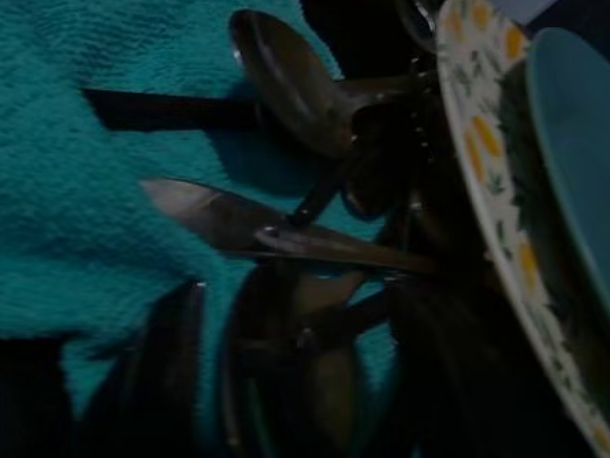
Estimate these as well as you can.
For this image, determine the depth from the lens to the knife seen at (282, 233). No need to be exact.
121 mm

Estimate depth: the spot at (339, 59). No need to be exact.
216 mm

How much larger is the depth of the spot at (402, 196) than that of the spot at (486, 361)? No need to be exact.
98 mm

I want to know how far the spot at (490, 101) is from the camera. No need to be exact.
184 mm

